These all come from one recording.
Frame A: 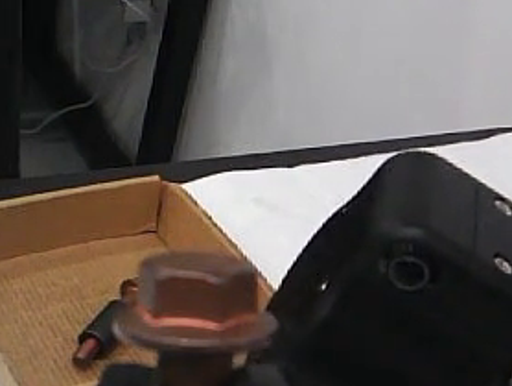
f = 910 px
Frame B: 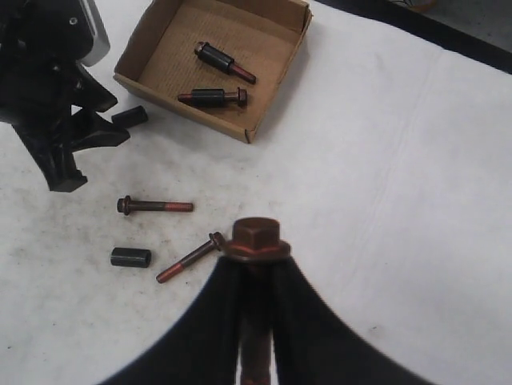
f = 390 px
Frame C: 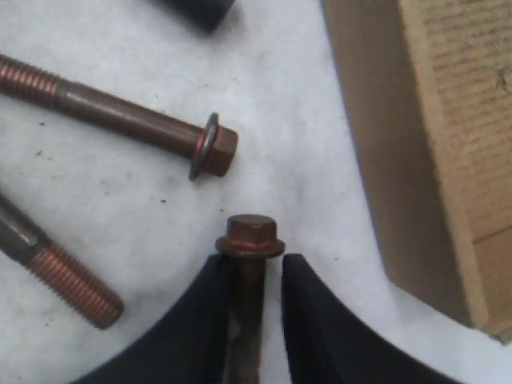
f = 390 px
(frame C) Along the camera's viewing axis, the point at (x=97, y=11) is 111 mm out.
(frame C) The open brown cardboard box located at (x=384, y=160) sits 121 mm from the camera.
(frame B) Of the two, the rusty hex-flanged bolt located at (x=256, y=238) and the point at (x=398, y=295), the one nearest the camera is the rusty hex-flanged bolt located at (x=256, y=238).
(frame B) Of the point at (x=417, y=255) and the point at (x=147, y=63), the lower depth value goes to the point at (x=417, y=255).
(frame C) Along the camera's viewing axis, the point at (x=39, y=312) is 109 mm out.
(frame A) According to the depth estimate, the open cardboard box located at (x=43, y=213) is 548 mm from the camera.
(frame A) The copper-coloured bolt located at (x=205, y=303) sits 106 mm from the camera.
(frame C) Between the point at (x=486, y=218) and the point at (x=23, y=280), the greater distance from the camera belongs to the point at (x=486, y=218).
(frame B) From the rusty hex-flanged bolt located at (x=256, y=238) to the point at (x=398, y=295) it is 316 mm.
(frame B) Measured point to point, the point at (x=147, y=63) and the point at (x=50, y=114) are 183 mm apart.
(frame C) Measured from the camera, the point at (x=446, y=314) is 111 mm away.
